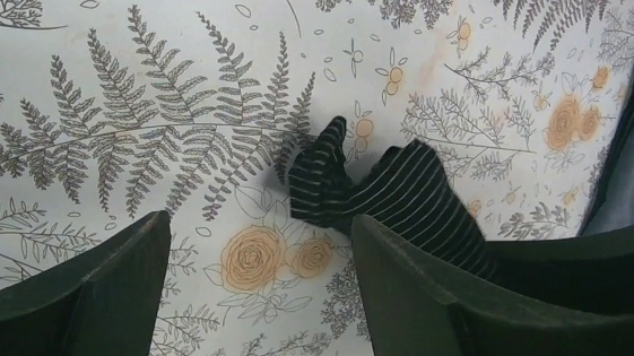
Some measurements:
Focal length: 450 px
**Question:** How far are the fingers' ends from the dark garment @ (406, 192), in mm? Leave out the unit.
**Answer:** 91

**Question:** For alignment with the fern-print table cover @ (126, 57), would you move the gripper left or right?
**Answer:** left

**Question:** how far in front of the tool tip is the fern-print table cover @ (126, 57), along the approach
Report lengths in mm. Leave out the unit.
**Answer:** 74

